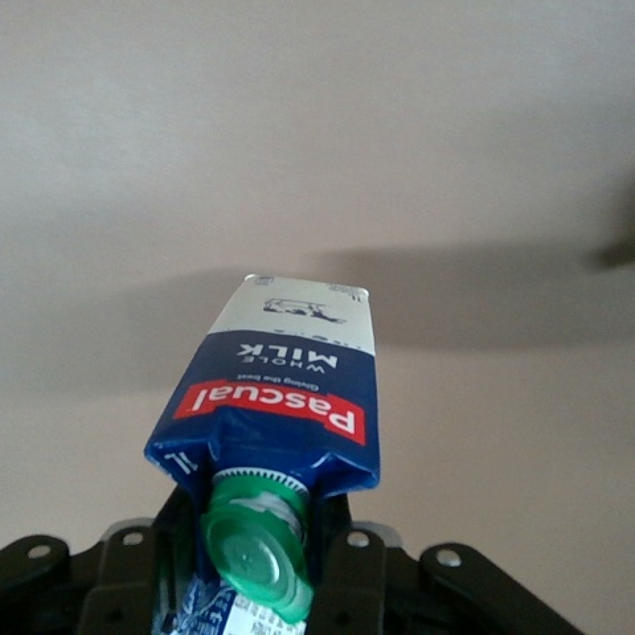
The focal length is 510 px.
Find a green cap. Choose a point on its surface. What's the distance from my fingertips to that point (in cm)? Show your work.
Where the fingertips would meet: at (261, 517), depth ≈ 16.4 cm
Green cap: at (253, 523), depth ≈ 12.3 cm
Ahead = object depth - fingertip depth = 12.3 - 16.4 = -4.1 cm
Right of the fingertips ≈ 0.1 cm
Down from the fingertips ≈ -1.4 cm
Distance = √(ahead² + right² + down²) = √((-4.1)² + 0.1² + (-1.4)²) = 4.3 cm
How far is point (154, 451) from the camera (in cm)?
13.6
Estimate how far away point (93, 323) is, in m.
0.435
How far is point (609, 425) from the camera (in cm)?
41.6
